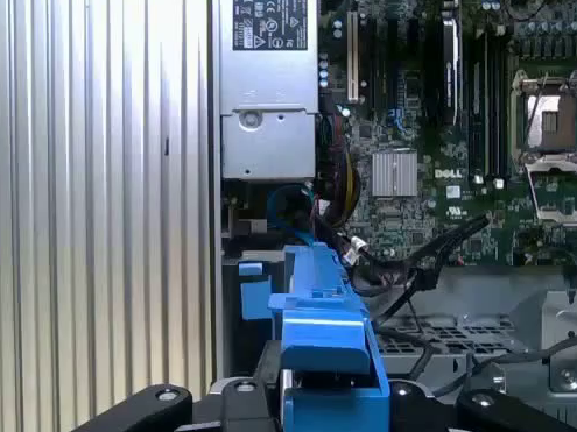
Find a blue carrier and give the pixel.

(329,397)

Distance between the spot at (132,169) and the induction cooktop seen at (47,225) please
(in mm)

This photo doesn't show any induction cooktop.

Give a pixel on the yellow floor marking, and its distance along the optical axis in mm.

The camera can't see the yellow floor marking from here.

